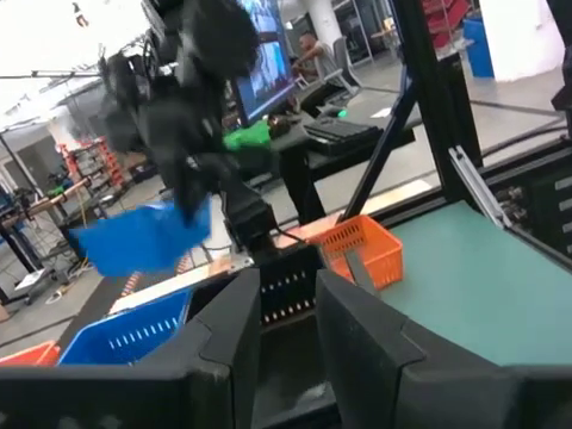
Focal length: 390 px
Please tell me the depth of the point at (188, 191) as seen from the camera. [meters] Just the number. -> 0.411
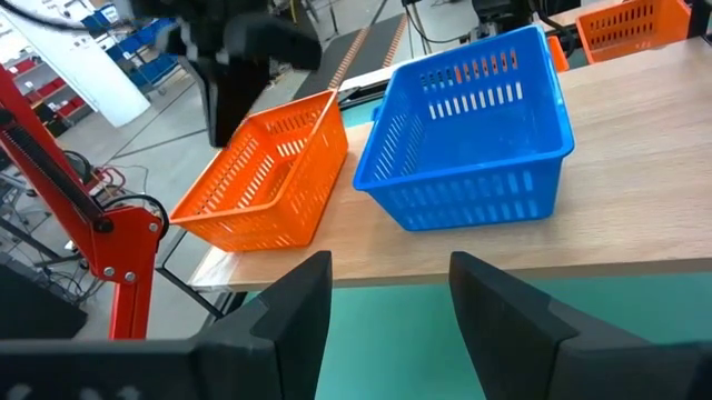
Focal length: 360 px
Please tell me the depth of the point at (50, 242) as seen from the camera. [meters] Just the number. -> 3.118
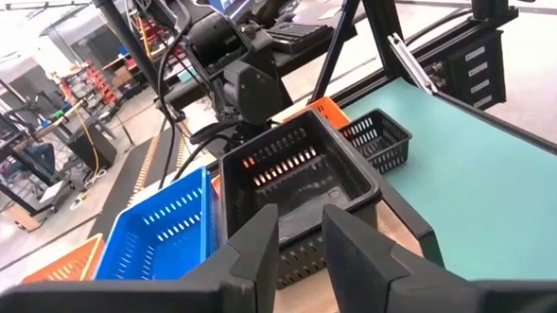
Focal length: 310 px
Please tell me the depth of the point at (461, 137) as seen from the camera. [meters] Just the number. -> 0.474
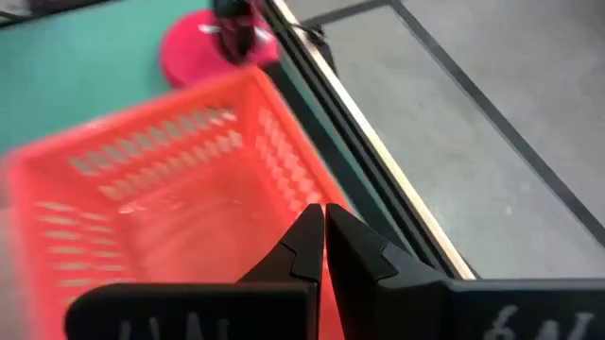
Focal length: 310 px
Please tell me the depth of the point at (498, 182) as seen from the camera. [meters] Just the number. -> 1.253
